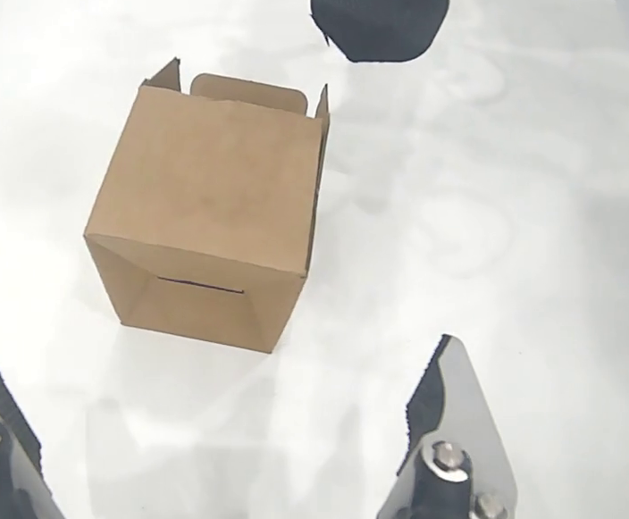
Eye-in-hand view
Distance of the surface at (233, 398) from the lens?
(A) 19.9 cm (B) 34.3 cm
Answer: A
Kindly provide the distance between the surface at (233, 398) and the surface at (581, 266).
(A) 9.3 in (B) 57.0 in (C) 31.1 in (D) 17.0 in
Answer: A
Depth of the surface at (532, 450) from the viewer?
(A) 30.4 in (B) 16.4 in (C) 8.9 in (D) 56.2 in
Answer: C
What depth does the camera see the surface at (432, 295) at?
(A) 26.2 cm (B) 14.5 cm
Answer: A
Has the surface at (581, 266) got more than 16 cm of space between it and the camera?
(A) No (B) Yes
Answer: B
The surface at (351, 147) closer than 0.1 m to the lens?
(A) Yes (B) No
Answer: B
